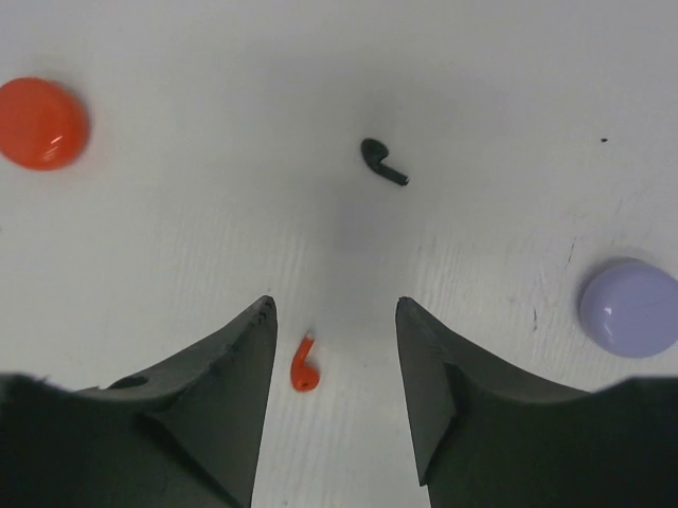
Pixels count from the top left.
Tell me the distance from the camera to the spot at (374, 472). -> 24.4 centimetres or so.
Could you check if the tiny black comma-shaped earbud at (375, 153) is closer to the camera than 40 centimetres? Write 1 for yes and 0 for no. -> 1
So how far away from us is the tiny red comma-shaped plastic earbud at (304, 365) in this picture? -> Around 23.9 centimetres.
